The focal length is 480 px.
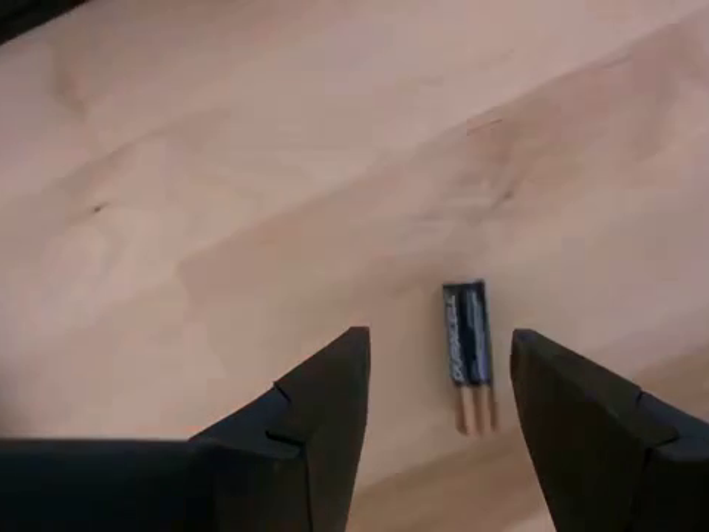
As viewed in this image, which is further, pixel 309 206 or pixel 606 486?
pixel 309 206

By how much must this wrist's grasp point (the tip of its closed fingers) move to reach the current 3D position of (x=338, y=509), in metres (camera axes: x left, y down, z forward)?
(0.023, 0.020, -0.029)

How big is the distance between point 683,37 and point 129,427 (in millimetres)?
226

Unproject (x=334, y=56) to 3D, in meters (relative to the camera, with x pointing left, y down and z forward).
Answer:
(0.006, -0.069, 0.160)

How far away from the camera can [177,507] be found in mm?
38

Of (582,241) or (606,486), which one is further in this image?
(582,241)

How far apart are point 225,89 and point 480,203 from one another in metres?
0.09

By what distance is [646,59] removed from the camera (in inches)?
5.80

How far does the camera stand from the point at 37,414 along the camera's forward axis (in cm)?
17.4

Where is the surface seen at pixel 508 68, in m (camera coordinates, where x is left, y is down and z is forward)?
(-0.051, -0.065, 0.153)

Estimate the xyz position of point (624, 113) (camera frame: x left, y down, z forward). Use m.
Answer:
(-0.088, -0.050, 0.148)

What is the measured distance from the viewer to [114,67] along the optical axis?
0.558 feet

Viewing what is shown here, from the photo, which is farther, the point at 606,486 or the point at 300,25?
the point at 300,25

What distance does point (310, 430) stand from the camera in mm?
63

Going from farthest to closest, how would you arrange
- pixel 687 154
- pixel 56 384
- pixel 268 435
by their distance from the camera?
pixel 56 384, pixel 687 154, pixel 268 435

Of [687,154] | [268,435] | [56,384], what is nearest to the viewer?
[268,435]

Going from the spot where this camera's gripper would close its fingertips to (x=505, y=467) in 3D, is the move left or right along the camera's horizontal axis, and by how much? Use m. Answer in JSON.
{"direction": "right", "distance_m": 0.030}

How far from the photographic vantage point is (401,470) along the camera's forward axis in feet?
0.52

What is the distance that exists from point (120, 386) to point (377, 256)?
98 millimetres

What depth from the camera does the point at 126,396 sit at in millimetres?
170

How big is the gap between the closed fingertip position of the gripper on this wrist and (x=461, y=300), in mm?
46

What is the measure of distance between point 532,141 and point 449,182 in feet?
0.10

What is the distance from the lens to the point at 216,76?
0.543 feet

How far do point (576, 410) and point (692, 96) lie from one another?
13.2 centimetres

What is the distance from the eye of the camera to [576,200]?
0.493ft

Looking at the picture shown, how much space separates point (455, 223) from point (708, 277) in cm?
8.5

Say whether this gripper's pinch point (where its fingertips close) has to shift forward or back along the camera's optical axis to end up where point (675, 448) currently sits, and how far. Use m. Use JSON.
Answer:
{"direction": "back", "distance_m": 0.055}
